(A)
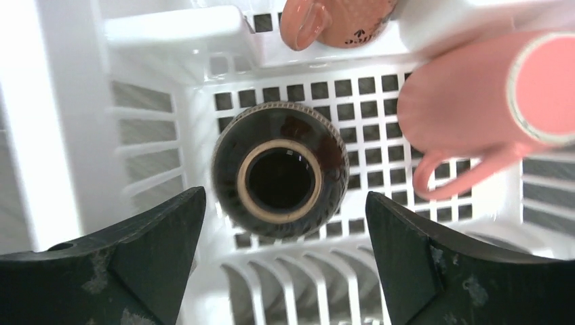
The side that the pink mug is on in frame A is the right.
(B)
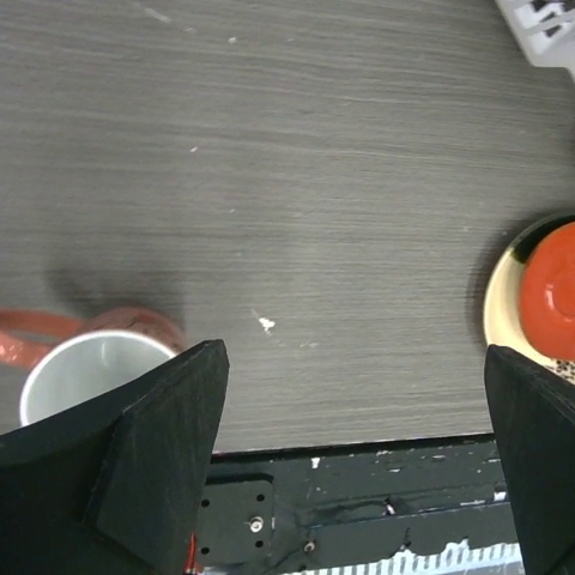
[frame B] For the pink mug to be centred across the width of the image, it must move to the right.
